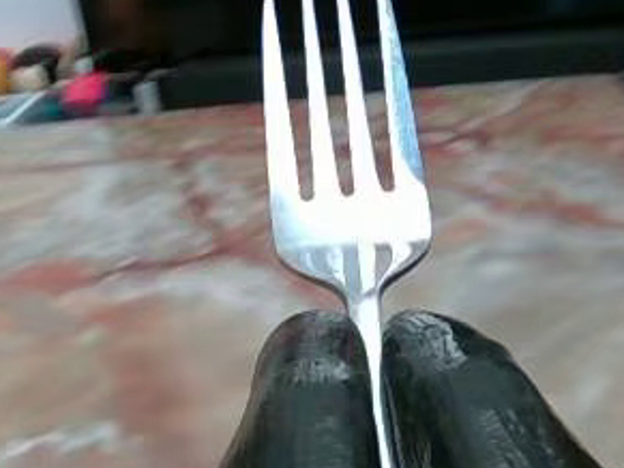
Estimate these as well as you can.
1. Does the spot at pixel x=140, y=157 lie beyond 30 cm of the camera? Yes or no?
yes
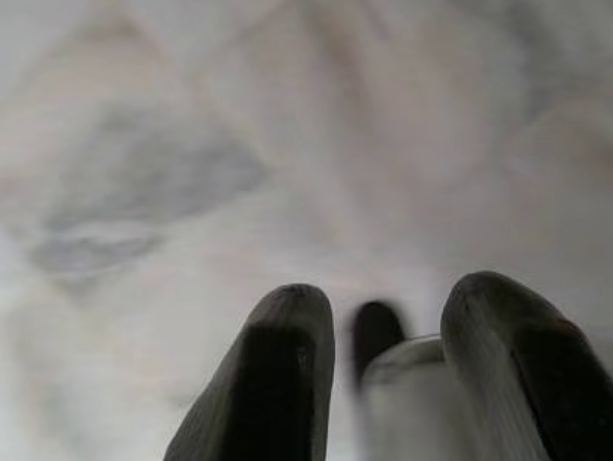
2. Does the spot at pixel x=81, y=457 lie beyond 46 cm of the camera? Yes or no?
yes
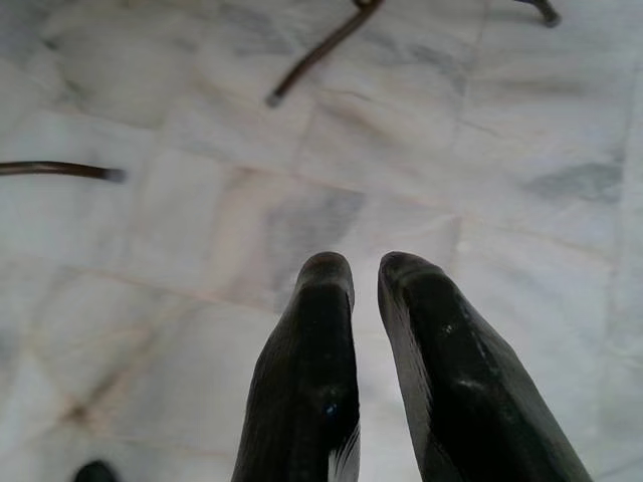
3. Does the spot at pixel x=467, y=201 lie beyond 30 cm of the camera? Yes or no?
yes
